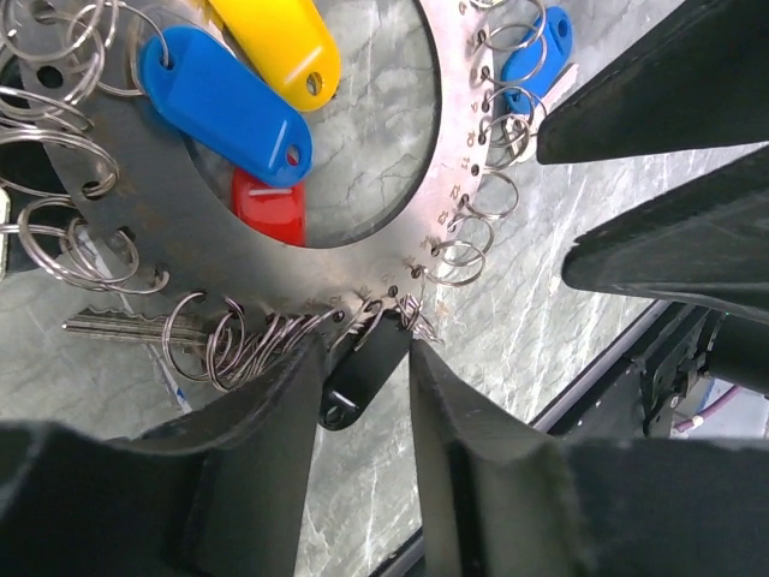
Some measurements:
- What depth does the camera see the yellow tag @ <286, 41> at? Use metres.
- 0.117 metres or so.
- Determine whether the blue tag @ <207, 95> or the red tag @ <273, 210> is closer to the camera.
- Should be the blue tag.
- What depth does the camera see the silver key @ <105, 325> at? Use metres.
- Somewhere near 0.116 metres.
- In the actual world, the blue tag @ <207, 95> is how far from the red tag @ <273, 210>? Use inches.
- My estimate is 1.4 inches.
